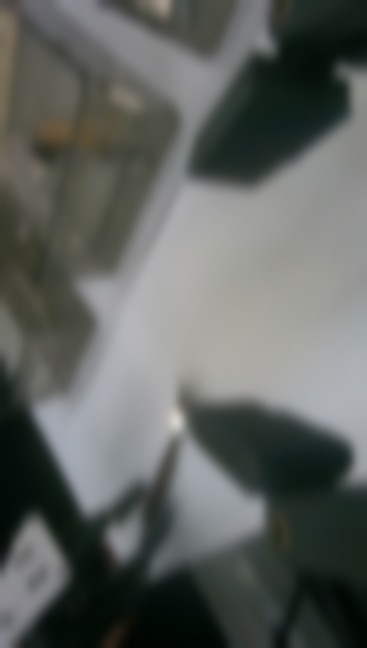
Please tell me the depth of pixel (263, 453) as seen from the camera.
About 2.5 in.

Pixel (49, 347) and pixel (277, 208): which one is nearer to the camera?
Pixel (277, 208).

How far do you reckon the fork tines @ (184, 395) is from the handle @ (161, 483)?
About 4.2 in.

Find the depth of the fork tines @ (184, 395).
About 11.1 in.

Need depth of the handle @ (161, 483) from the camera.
About 12.7 in.

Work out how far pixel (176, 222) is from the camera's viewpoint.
About 9.8 in.

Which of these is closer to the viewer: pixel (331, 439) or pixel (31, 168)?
Pixel (331, 439).

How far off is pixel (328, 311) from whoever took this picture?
About 7.4 in.

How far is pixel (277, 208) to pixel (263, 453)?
About 6.5 in.

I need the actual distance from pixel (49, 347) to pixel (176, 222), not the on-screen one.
About 7.0 in.

